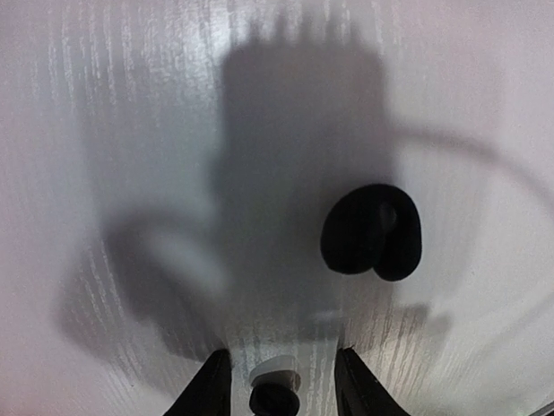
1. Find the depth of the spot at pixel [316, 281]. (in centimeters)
8.2
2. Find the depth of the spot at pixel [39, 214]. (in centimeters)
6.9
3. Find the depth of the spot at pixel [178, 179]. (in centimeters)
6.8
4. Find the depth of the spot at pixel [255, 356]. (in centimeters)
9.3
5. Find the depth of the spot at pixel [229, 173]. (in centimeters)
6.8
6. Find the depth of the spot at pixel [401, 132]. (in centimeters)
6.7
